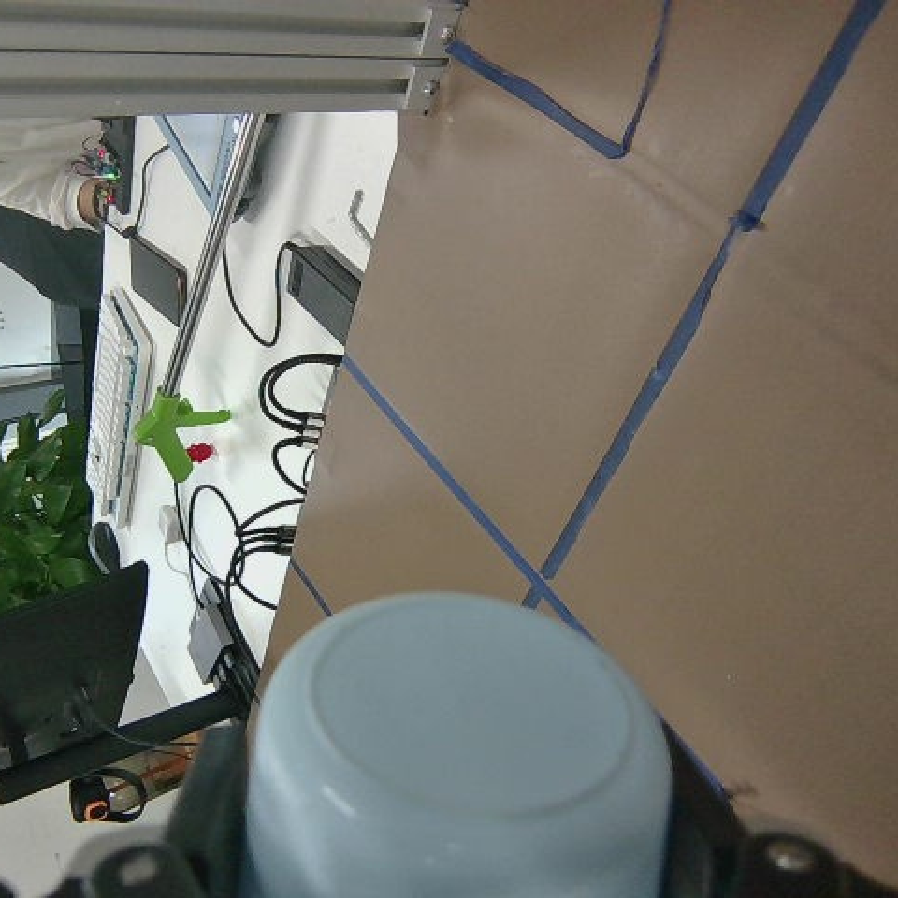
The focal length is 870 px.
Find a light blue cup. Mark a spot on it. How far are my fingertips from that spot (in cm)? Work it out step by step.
Where the fingertips would meet: at (432, 762), depth ~ 16.0 cm
Light blue cup: at (453, 747), depth ~ 11.0 cm
Forward = object depth - fingertip depth = 11.0 - 16.0 = -5.0 cm
Right of the fingertips ~ -0.1 cm
Down from the fingertips ~ -2.0 cm
Distance = sqrt(forward**2 + right**2 + down**2) = sqrt((-5.0)**2 + (-0.1)**2 + (-2.0)**2) = 5.4 cm
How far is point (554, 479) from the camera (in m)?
0.510
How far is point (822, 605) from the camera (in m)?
0.389
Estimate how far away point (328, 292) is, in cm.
74.9
